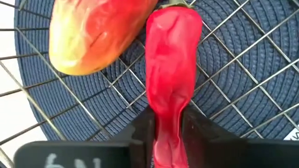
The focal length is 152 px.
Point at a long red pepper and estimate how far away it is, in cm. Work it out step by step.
Pixel: (170, 70)
Opposite edges: (145, 85), (194, 87)
Span in the image = √((194 − 145)² + (87 − 85)²) = 49 px
Physical span ≈ 2.9 cm
Distance = focal length × physical span ÷ span in the image = 152 × 2.9 ÷ 49 = 9.0 cm
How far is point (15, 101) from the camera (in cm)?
21.9
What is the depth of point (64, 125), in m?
0.20
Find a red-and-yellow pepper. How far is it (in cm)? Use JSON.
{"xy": [98, 32], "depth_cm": 9.6}
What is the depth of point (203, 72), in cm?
13.0
